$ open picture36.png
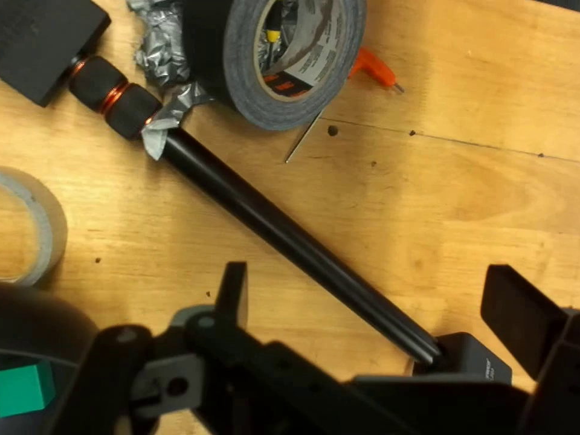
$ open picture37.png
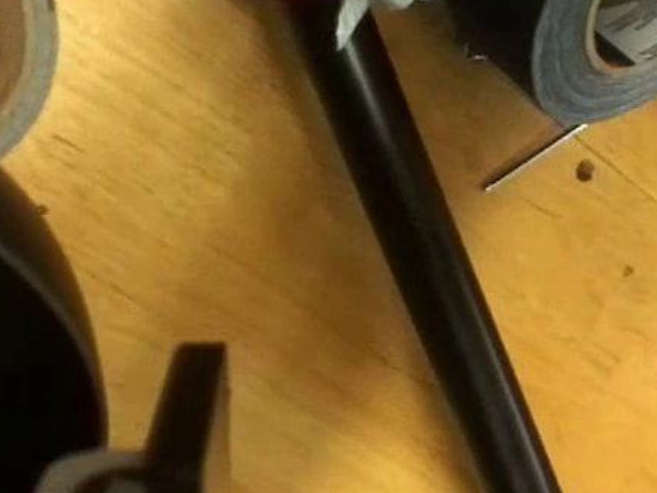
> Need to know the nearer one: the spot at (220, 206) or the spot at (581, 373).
spot at (220, 206)
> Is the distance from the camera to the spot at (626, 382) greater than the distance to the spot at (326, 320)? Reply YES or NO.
YES
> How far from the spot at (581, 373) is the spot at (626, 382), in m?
0.025
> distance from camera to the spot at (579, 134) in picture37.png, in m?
0.453
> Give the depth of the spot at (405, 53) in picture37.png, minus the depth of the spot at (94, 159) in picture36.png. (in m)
0.072
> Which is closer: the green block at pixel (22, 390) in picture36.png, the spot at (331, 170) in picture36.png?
green block at pixel (22, 390) in picture36.png
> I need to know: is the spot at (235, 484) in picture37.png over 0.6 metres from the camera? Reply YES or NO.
NO
